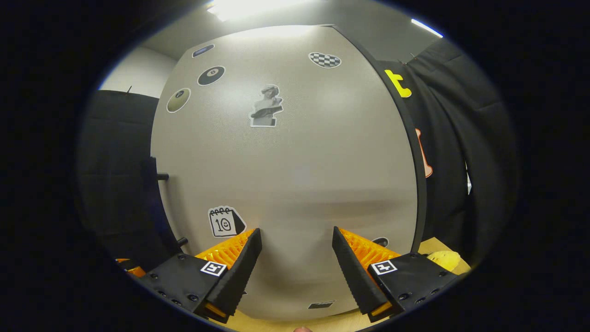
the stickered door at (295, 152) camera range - 14.0 cm
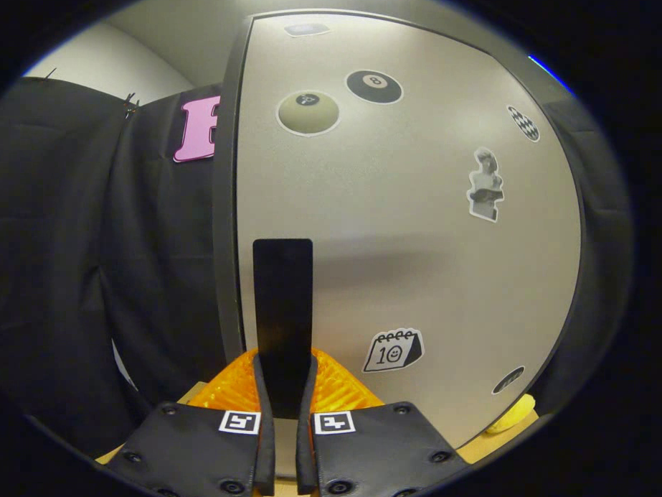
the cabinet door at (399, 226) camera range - 14.3 cm
